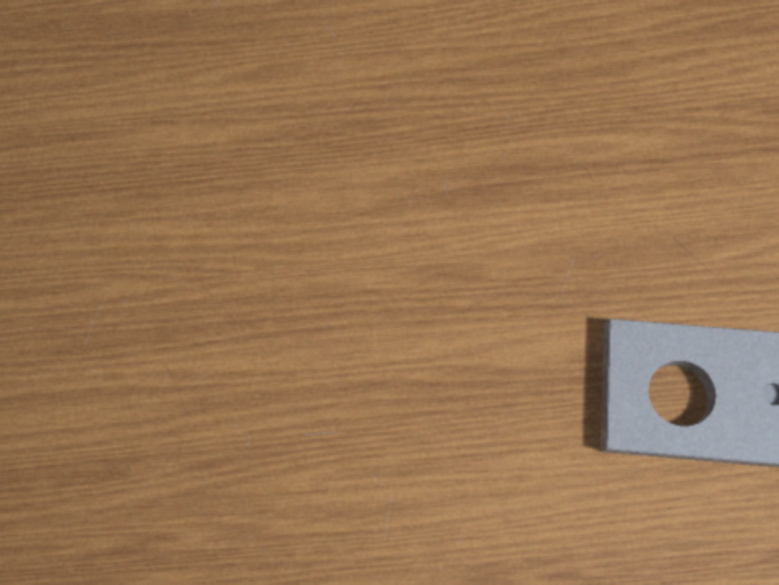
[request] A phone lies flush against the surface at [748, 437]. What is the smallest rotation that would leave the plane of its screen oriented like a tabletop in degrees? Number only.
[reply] 0
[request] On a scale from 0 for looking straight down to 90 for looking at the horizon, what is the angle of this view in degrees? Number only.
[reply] 15
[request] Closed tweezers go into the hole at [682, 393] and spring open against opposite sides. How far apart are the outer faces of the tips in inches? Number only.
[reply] 0.9
